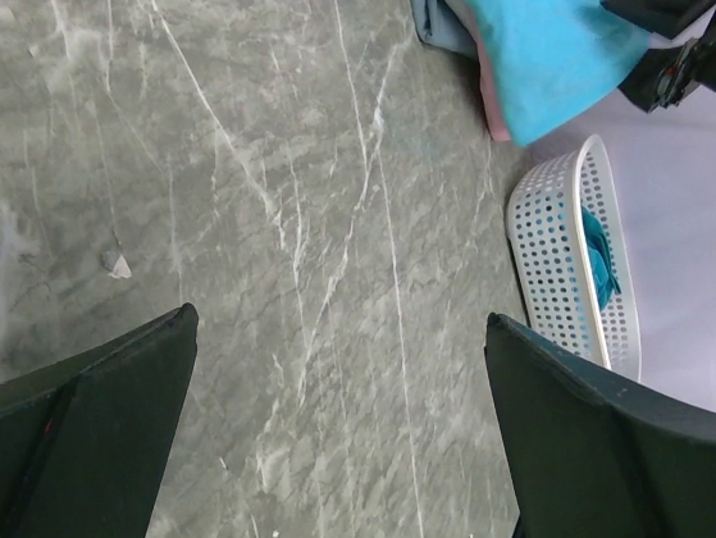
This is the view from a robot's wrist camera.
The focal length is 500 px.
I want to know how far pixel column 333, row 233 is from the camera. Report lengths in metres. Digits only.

0.323

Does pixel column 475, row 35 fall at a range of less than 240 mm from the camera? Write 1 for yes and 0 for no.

0

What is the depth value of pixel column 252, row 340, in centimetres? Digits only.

26.2

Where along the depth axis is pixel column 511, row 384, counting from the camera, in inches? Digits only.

4.9

